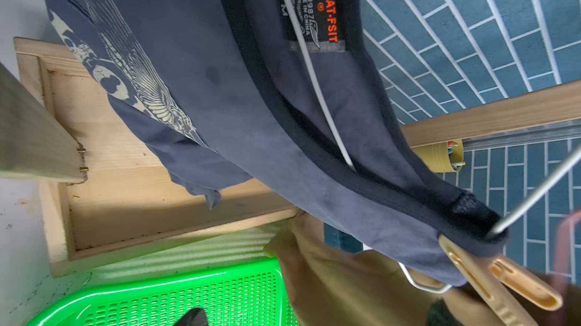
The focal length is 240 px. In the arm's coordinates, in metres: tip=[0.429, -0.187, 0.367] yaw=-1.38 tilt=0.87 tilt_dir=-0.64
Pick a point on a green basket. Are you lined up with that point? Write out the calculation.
Green basket: pixel (110, 316)
Spot straight below the gripper: (160, 227)
Error right in the image ≈ -0.053 m
Error up in the image ≈ -0.105 m
Image right, in the arm's axes = (cos(yaw), sin(yaw)) = (cos(-1.38), sin(-1.38)) = (0.190, -0.982)
Image up, in the arm's axes = (-sin(yaw), cos(yaw)) = (0.982, 0.190)
Move = error right * image right + error up * image up = -0.053 * (0.190, -0.982) + (-0.105) * (0.982, 0.190) = (-0.113, 0.032) m
Target = tip + move = (0.429, -0.187) + (-0.113, 0.032) = (0.316, -0.155) m
Length of the move = sqrt((-0.113)^2 + 0.032^2) = 0.117 m
Lined up (within 0.02 m)? 0.117 >= 0.02, so no
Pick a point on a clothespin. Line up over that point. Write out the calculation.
Clothespin: pixel (498, 287)
Spot straight below the gripper: (160, 227)
Error right in the image ≈ 0.091 m
Error up in the image ≈ -0.002 m
Image right, in the arm's axes = (cos(yaw), sin(yaw)) = (cos(-1.38), sin(-1.38)) = (0.190, -0.982)
Image up, in the arm's axes = (-sin(yaw), cos(yaw)) = (0.982, 0.190)
Move = error right * image right + error up * image up = 0.091 * (0.190, -0.982) + (-0.002) * (0.982, 0.190) = (0.015, -0.090) m
Target = tip + move = (0.429, -0.187) + (0.015, -0.090) = (0.444, -0.277) m
Length of the move = sqrt(0.015^2 + (-0.090)^2) = 0.091 m
Already lined up (within 0.02 m)? 0.091 >= 0.02, so no
